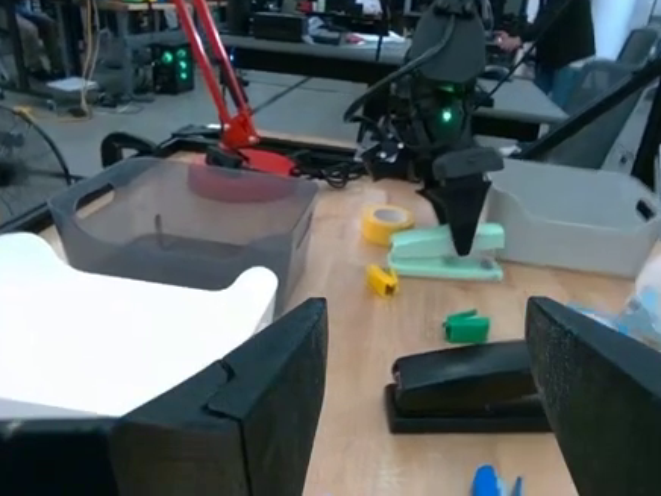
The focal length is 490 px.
> A curtain is lowered over the photo from its top edge. Which of the long black stapler @ (x=461, y=390) or the mint-green stapler @ (x=425, y=258) gets covered first?
The mint-green stapler
> Assuming the long black stapler @ (x=461, y=390) and the mint-green stapler @ (x=425, y=258) were identical in real size, which would cover more pixels, the mint-green stapler @ (x=425, y=258) or the long black stapler @ (x=461, y=390)?
The long black stapler
